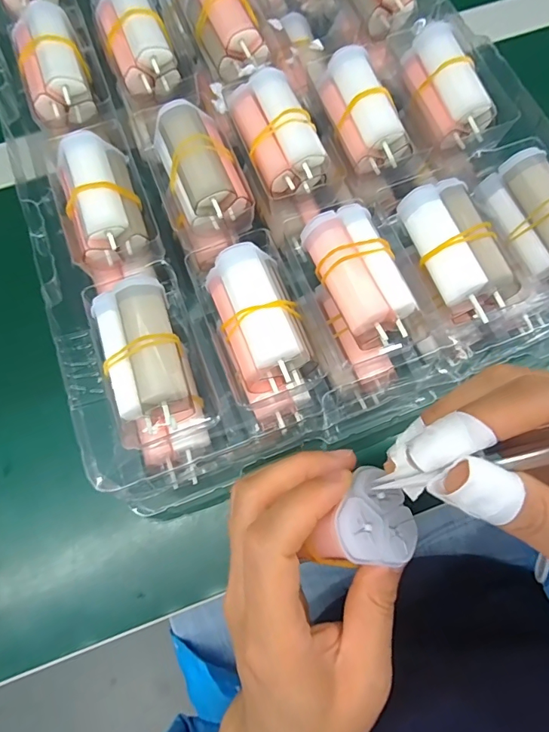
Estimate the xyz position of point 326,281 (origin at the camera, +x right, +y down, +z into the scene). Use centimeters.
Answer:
(2.5, -4.1, 21.1)

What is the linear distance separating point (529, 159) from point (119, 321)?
0.216 metres

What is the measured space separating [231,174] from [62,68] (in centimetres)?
11.0

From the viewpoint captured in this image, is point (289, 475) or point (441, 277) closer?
point (289, 475)

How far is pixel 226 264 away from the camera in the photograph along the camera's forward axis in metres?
0.207

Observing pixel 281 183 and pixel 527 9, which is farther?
pixel 527 9

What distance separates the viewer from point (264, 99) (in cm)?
23.6

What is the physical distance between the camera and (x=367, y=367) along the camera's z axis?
22.8 centimetres

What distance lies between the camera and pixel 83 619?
0.735 ft

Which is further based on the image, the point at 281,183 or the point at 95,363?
the point at 281,183

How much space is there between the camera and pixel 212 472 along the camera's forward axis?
8.67 inches

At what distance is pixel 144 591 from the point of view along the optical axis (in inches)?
8.92

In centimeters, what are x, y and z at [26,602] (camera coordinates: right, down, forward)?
(-12.8, 12.2, 22.6)

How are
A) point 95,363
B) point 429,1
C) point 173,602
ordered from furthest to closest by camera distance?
point 429,1, point 173,602, point 95,363

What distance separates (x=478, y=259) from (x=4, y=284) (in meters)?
0.307

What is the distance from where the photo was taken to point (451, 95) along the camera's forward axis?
242 millimetres

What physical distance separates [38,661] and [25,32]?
0.342 m

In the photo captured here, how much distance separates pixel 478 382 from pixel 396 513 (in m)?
0.059

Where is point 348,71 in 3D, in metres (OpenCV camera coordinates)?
(0.041, -0.165, 0.244)

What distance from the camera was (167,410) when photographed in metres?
0.193

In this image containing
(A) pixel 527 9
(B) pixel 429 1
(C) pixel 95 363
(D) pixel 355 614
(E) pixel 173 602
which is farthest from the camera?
(A) pixel 527 9

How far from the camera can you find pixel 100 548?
234 mm

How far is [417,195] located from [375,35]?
0.146 meters
